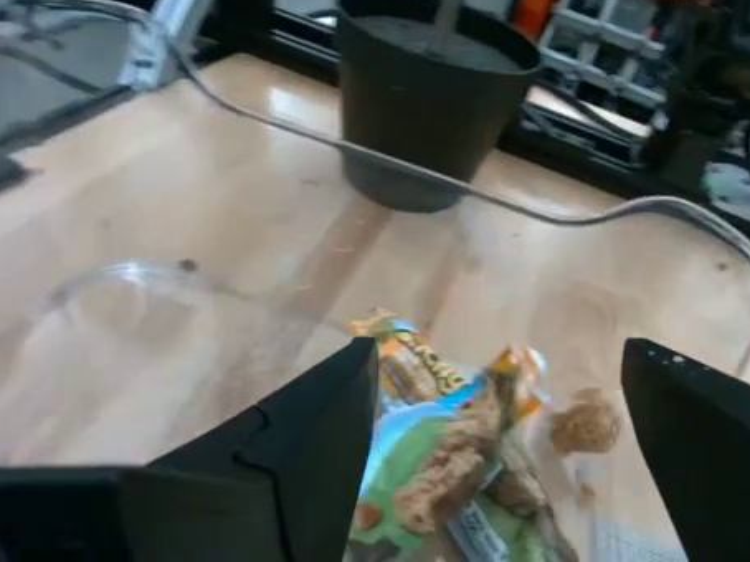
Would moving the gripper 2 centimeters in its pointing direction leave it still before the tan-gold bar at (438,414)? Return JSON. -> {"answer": true}
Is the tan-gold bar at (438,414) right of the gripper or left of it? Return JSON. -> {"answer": "left"}
